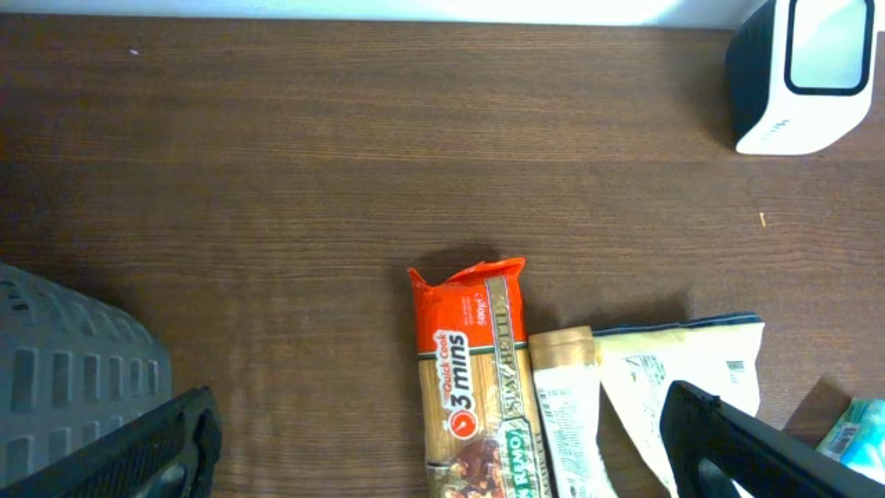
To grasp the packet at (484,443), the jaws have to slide right.
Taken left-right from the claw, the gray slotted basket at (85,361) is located 18.8 cm left.
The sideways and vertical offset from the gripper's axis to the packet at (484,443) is 2.9 cm right and 18.6 cm down.
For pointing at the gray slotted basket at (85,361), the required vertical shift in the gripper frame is down.
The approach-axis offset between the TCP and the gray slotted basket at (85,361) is 11.2 cm.
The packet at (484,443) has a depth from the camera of 31.1 cm.
